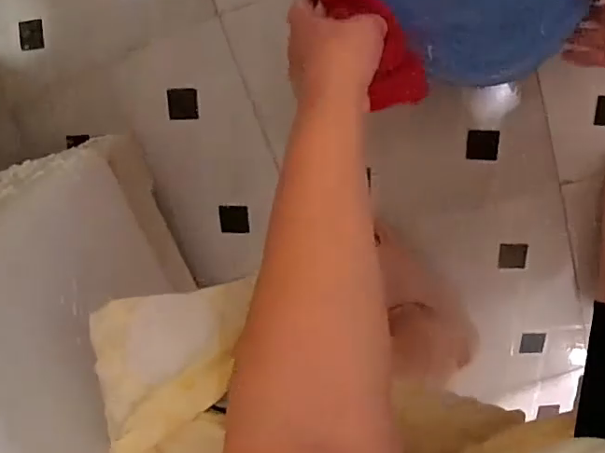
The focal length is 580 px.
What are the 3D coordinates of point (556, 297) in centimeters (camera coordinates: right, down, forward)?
(32.4, 9.3, 68.4)

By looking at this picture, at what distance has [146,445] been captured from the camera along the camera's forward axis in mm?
312

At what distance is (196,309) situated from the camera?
12.97 inches

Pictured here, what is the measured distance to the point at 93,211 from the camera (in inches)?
18.58

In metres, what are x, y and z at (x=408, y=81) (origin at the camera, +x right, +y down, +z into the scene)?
(0.081, -0.115, 0.437)

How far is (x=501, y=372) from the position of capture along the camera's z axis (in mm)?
737

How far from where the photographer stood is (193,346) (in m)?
0.314

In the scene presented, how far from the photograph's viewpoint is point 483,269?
0.669 m

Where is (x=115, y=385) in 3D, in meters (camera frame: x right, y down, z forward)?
(-0.114, 0.091, 0.318)

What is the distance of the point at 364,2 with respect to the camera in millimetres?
395

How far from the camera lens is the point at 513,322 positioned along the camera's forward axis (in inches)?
27.77

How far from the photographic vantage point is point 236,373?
0.298m
